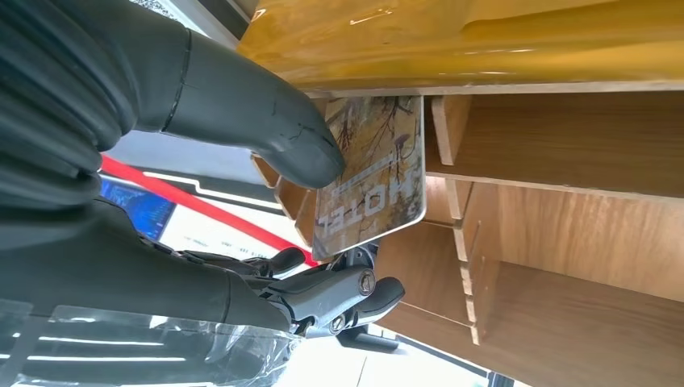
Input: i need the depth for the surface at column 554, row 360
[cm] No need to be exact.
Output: 20
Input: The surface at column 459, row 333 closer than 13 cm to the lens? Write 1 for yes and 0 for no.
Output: 0
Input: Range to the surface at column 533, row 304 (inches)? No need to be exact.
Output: 9
